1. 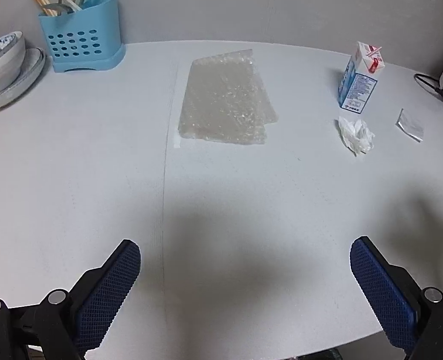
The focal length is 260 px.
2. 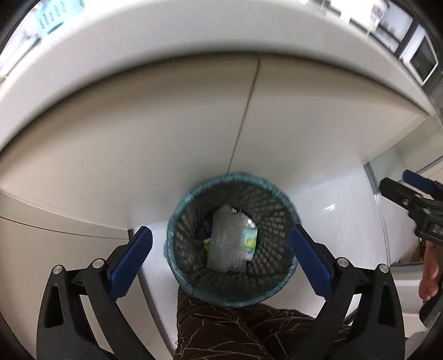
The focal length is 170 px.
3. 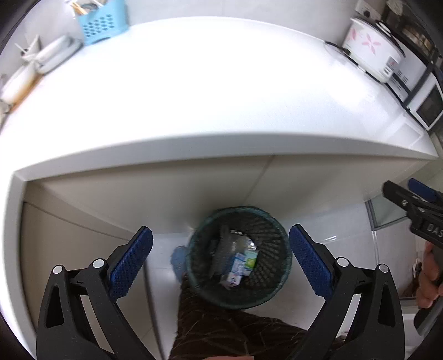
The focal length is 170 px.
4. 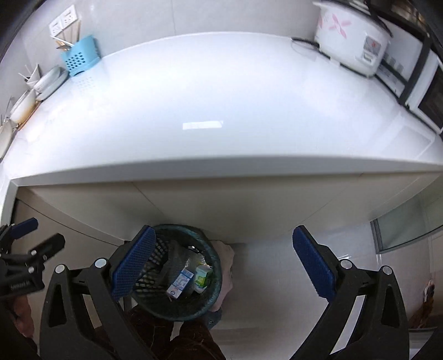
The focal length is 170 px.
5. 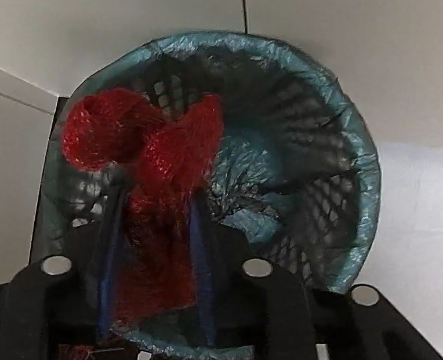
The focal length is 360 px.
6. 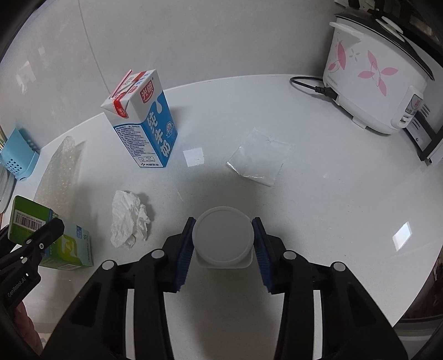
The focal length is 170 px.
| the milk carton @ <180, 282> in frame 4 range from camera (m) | 0.473 |
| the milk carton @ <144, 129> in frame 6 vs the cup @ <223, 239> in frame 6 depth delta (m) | 0.062 |
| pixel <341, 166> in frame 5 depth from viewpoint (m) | 0.302 |
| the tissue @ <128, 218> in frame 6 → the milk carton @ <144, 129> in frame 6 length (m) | 0.091 |
